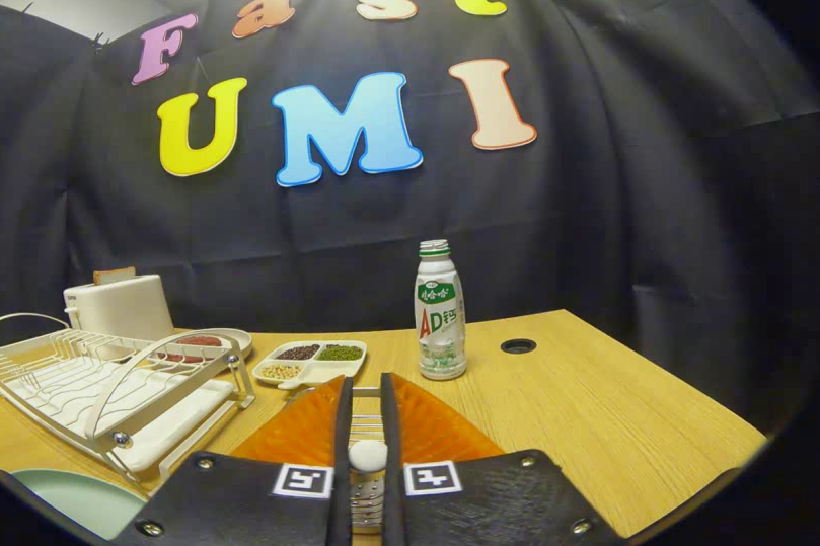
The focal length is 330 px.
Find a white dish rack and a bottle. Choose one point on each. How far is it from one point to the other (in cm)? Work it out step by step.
White dish rack: at (107, 386), depth: about 31.2 cm
Bottle: at (439, 310), depth: about 36.8 cm
Offset across the image: about 46.8 cm
Depth offset = 36.8 - 31.2 = 5.6 cm
Total distance = sqrt(offset across the image^2 + depth offset^2) = sqrt(46.8^2 + 5.6^2) = 47.1 cm
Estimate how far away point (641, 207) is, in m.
0.562
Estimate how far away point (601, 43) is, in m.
0.540
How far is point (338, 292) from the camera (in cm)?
73.3
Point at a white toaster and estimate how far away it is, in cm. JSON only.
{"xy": [120, 304], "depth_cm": 46.5}
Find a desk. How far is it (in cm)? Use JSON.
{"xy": [605, 416], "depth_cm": 21.2}
